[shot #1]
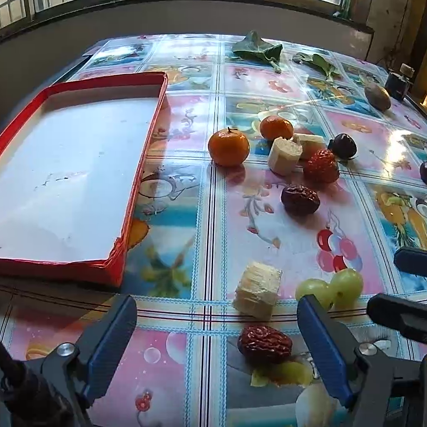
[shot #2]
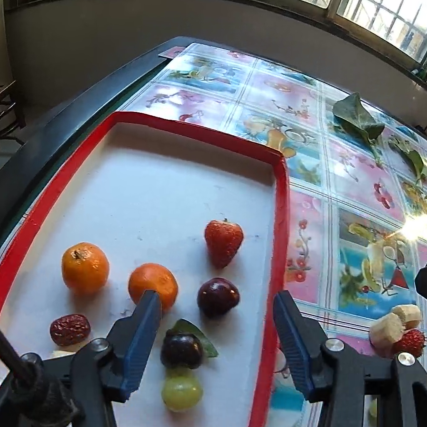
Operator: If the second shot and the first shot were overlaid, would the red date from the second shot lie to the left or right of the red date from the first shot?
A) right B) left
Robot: B
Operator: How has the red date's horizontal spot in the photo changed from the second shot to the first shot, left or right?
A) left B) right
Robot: B
